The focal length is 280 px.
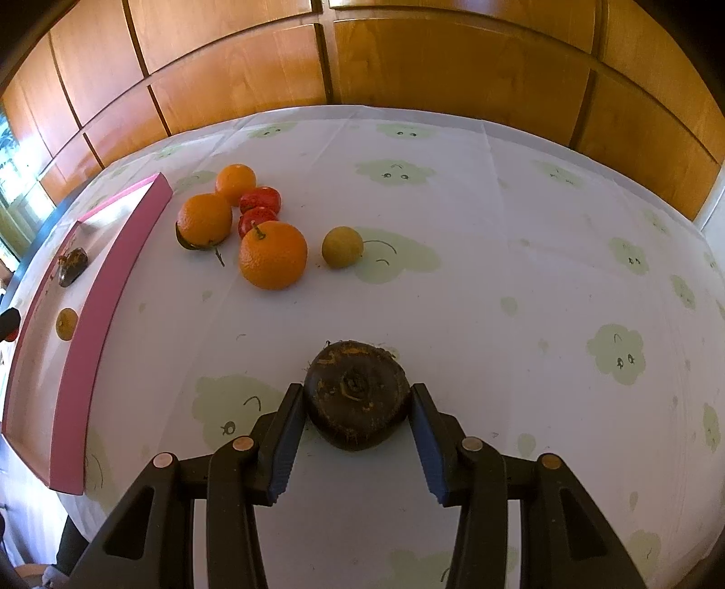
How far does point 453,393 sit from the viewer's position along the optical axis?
0.12 meters

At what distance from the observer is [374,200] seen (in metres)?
0.20

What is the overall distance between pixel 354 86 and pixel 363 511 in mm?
474

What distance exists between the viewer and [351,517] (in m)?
0.10

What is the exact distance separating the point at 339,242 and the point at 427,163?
14.2cm

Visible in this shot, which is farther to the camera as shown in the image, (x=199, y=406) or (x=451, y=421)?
(x=199, y=406)

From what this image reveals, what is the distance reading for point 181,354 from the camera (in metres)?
0.14

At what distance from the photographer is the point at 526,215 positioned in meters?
0.19

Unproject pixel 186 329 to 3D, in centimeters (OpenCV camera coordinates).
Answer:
(-10.6, 0.8, 15.0)

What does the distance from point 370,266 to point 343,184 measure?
0.09m

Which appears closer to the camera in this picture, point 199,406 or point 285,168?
point 199,406

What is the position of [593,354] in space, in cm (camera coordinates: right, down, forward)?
(14.7, 2.4, 12.5)

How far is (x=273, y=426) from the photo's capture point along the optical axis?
0.273 feet

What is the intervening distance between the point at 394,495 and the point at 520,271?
0.15 m

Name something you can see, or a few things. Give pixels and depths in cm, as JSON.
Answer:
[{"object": "cloth-covered table", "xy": [499, 227], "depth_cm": 17.9}]

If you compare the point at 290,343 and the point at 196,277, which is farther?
the point at 196,277

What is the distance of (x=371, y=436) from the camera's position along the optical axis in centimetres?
10.0

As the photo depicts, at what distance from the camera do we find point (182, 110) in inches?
14.04
